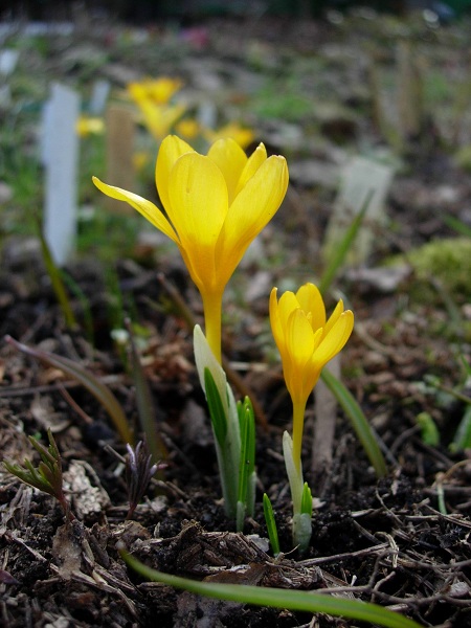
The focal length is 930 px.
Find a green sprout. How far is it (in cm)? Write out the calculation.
Position in the image: (229, 432)
Edge pixels: (198, 326), (242, 526)
Span in the image = √((242 - 198)² + (526 - 326)²) = 205 px
Physical span ≈ 5.9 cm
Distance from the camera = focal length × physical span / span in the image = 930 × 5.9 / 205 = 26.8 cm
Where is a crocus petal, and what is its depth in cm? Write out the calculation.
Position in the image: (198, 211)
Edge pixels: (193, 153), (206, 287)
Span in the image = √((206 - 193)² + (287 - 153)²) = 135 px
Physical span ≈ 3.4 cm
Distance from the camera = focal length × physical span / span in the image = 930 × 3.4 / 135 = 23.4 cm
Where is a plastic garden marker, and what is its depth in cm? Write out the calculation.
Position in the image: (60, 171)
Edge pixels: (60, 265), (62, 85)
Span in the image = √((62 - 60)² + (265 - 85)²) = 180 px
Physical span ≈ 9.1 cm
Distance from the camera = focal length × physical span / span in the image = 930 × 9.1 / 180 = 47.0 cm
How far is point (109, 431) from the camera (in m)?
0.33
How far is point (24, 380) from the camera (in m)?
0.36
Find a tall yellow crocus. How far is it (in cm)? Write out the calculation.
Position in the image: (210, 210)
Edge pixels: (215, 355), (217, 141)
Span in the image = √((217 - 215)² + (355 - 141)²) = 214 px
Physical span ≈ 5.5 cm
Distance from the camera = focal length × physical span / span in the image = 930 × 5.5 / 214 = 23.9 cm
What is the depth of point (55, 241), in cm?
47.8
